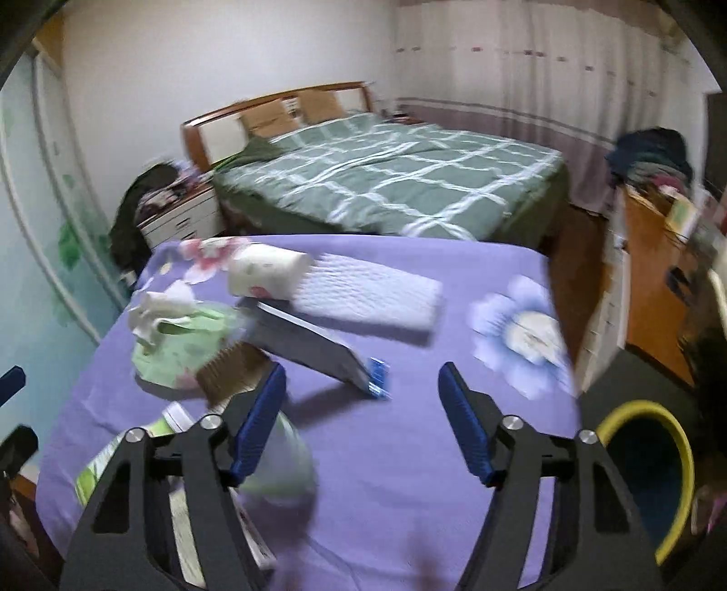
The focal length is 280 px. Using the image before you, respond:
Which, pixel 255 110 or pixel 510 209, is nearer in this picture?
pixel 510 209

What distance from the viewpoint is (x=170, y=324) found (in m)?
0.255

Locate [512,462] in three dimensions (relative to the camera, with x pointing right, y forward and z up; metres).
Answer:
(0.040, 0.055, -0.043)

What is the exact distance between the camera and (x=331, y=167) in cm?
122.1

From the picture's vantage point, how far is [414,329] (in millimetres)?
268

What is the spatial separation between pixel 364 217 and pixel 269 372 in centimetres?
74.2

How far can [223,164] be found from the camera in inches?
71.73

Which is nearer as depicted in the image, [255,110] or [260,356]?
[260,356]

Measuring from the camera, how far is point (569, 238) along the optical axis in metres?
1.718

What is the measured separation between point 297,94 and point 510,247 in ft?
8.445

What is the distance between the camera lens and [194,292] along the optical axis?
14.03 inches

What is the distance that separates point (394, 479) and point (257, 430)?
0.140 m

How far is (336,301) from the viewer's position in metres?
0.287

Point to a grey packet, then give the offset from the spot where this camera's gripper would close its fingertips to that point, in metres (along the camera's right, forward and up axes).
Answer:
(313, 345), offset (-0.035, 0.067, 0.002)

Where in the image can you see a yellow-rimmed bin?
(644, 477)

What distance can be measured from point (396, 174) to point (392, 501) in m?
1.142

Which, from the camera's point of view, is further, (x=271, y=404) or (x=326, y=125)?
(x=326, y=125)

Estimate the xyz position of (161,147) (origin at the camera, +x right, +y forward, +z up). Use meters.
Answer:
(-1.548, 1.531, 1.164)

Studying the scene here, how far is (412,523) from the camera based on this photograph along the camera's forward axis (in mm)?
141
